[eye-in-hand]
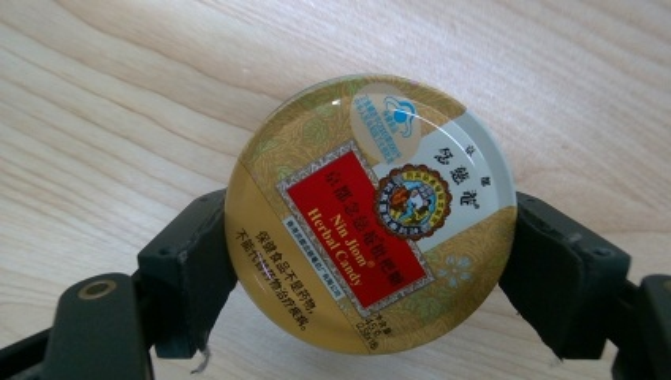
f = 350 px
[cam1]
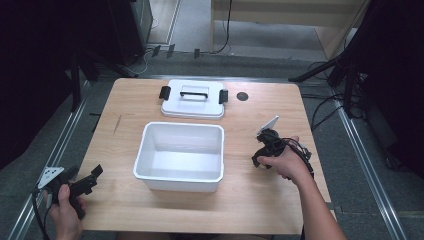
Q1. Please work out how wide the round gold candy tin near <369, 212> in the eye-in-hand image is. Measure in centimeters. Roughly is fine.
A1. 6

